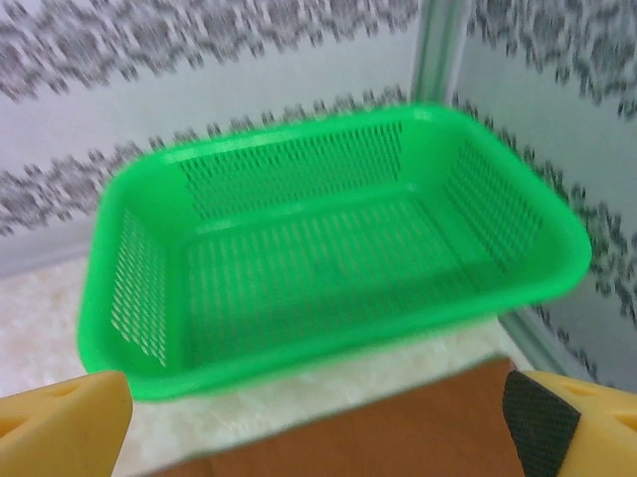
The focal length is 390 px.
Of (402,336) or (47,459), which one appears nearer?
(47,459)

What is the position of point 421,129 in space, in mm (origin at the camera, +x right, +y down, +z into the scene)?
(116, -127, 439)

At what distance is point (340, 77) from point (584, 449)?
1.387ft

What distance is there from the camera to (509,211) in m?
0.35

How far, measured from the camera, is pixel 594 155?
302mm

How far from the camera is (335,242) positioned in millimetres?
427

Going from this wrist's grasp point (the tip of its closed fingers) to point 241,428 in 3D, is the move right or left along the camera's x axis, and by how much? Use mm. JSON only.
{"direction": "left", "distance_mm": 61}

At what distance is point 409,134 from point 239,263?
0.787ft

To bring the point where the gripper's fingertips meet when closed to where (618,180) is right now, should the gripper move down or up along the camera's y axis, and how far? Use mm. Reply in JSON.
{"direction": "up", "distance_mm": 82}

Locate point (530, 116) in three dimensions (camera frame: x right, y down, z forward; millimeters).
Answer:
(192, -115, 352)

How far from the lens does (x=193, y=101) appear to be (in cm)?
39.0

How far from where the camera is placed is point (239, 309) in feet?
1.23

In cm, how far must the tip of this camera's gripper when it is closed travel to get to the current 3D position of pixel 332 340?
15.3

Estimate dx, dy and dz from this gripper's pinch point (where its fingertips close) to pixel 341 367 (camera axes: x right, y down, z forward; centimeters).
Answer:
(1.9, 7.1, 24.1)

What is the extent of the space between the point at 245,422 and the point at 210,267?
0.17 meters

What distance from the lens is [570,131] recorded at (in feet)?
1.04

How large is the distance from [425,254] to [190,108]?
284 mm

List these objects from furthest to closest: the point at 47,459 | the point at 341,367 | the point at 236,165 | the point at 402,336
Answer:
the point at 236,165
the point at 341,367
the point at 402,336
the point at 47,459

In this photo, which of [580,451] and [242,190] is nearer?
[580,451]

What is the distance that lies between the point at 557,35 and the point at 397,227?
223 mm

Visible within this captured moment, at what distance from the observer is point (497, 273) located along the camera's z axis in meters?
0.37

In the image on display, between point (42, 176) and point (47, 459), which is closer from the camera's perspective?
point (47, 459)

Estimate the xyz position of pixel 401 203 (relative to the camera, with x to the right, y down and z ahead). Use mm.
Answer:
(99, -47, 466)

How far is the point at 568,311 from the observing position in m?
0.37

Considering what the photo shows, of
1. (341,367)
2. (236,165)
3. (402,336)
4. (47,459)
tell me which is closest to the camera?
(47,459)

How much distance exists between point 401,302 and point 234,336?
15.8cm

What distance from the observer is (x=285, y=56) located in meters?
0.39
